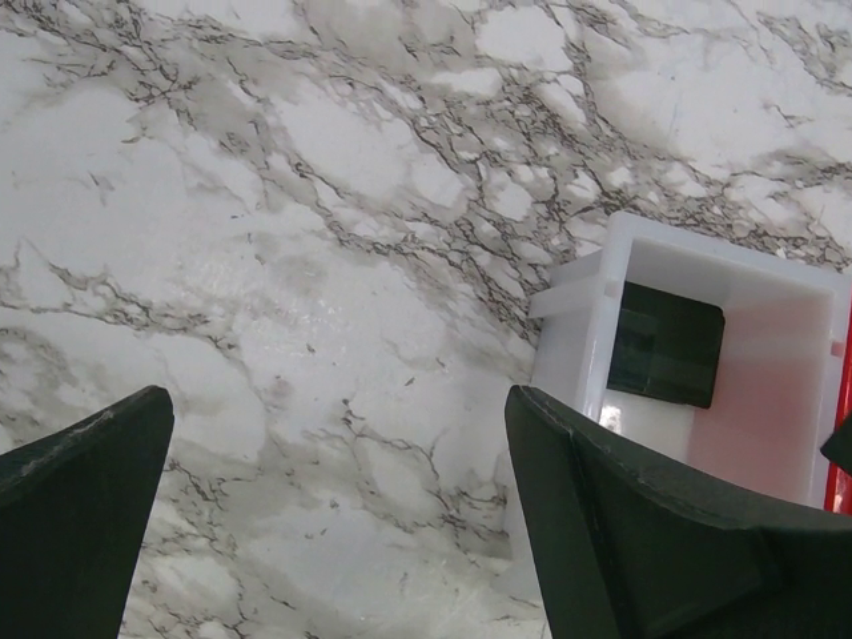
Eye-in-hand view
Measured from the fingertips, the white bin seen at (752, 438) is 242 millimeters away.
